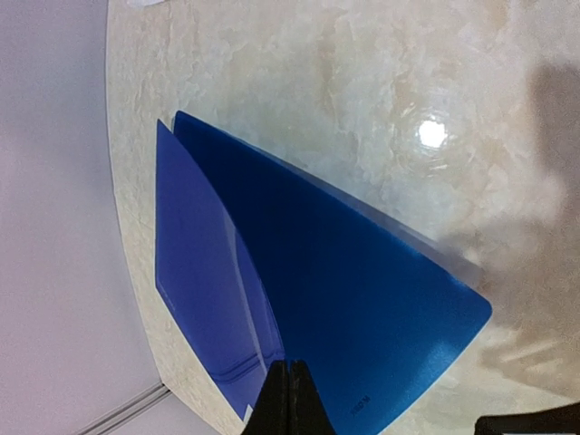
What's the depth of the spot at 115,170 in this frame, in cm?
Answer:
42.4
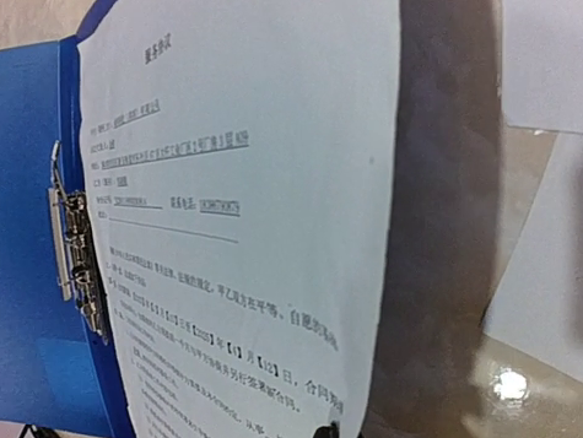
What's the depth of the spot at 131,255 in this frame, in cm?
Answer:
19.9
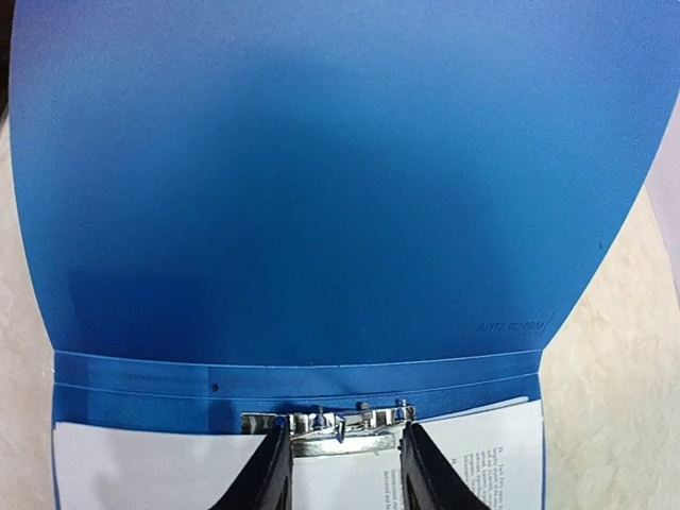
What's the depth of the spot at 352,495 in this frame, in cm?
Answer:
17.1
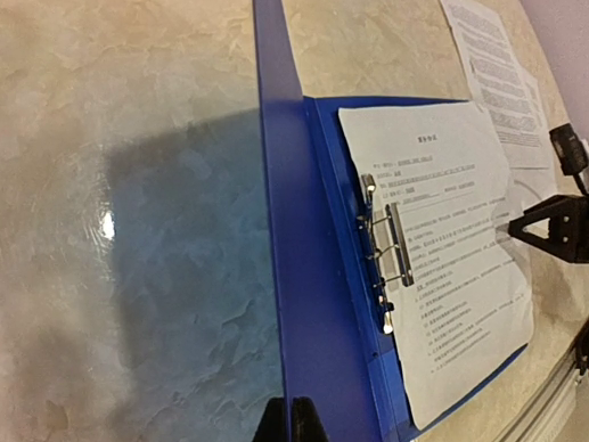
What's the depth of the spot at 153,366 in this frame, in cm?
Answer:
21.8
